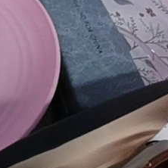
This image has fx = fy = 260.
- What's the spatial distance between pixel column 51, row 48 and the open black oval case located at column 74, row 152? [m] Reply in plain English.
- Straight-line distance, pixel column 51, row 48 to the open black oval case located at column 74, row 152: 0.077 m.
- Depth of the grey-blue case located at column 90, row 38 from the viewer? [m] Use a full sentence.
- The grey-blue case located at column 90, row 38 is at a depth of 0.200 m.
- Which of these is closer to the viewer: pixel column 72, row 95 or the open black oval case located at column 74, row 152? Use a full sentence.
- Between pixel column 72, row 95 and the open black oval case located at column 74, row 152, the one closer to the camera is the open black oval case located at column 74, row 152.
